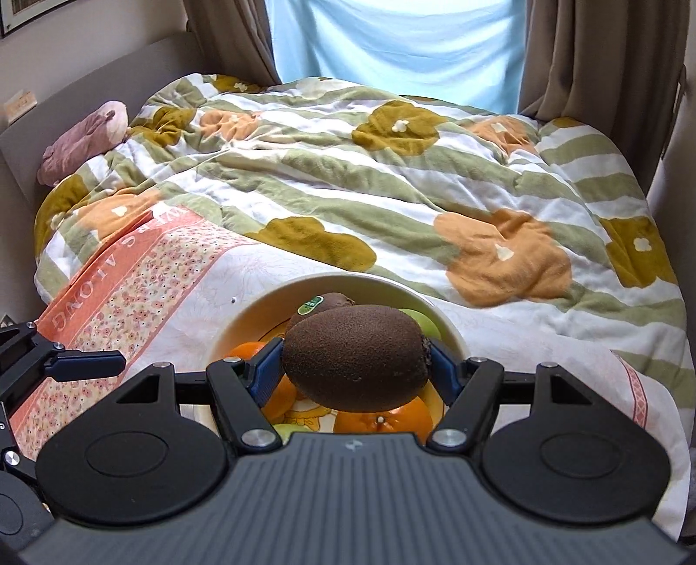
Cutting the print down the middle and keeping only the right piece, would you still have most of the pink soft toy?
No.

Flicking between left and right images of a stereo camera here, which would appear to jump more: the pink soft toy or the kiwi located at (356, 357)?
The kiwi.

Project the centers of the pink soft toy and the kiwi onto the image's horizontal axis. Which end of the resulting interval, right or left, comes from the pink soft toy?
Left.

Towing the kiwi and the pink soft toy away from the lens together, is the kiwi the trailing one?
Yes.

